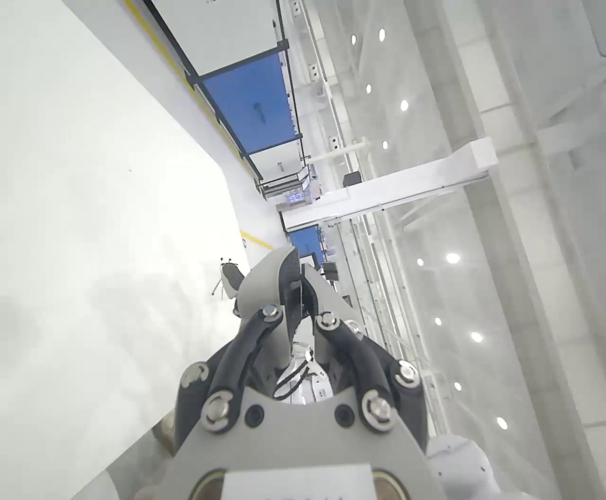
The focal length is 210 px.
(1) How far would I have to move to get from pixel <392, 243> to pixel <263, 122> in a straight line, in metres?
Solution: roughly 3.55m
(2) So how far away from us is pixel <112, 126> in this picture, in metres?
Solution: roughly 0.31m
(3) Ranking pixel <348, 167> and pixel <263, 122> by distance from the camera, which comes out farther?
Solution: pixel <348, 167>
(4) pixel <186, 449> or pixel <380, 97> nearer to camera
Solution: pixel <186, 449>
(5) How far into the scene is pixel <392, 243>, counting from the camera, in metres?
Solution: roughly 4.55m
